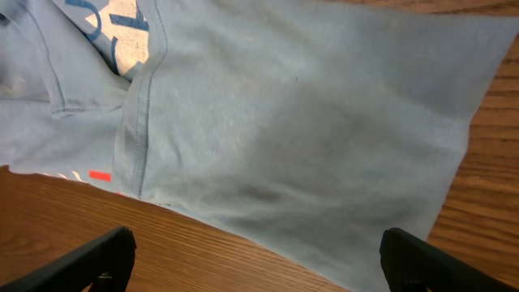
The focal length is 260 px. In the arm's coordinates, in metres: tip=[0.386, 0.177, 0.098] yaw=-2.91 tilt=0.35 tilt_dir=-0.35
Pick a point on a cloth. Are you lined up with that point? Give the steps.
Cloth: pixel (300, 101)
Where the gripper would land: (299, 160)
Offset right in the picture: about -0.001 m
Offset up in the picture: about 0.042 m
Picture right, in the arm's axes = (cos(yaw), sin(yaw)) = (cos(-2.91), sin(-2.91)) = (-0.973, -0.230)
Picture up, in the arm's axes = (-sin(yaw), cos(yaw)) = (0.230, -0.973)
Move = offset right * picture right + offset up * picture up = -0.001 * (-0.973, -0.230) + 0.042 * (0.230, -0.973) = (0.011, -0.041) m
Goal = tip + move = (0.386, 0.177) + (0.011, -0.041) = (0.397, 0.136) m
Length of the move = sqrt(0.011^2 + (-0.041)^2) = 0.042 m
Lined up (within 0.02 m)? 0.042 >= 0.02, so no
